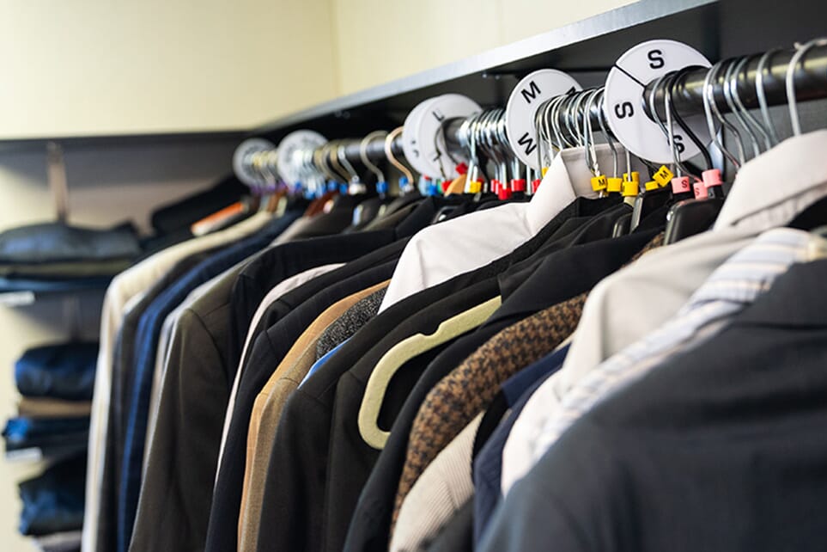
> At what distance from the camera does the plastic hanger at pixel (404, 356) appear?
approx. 50.1 in
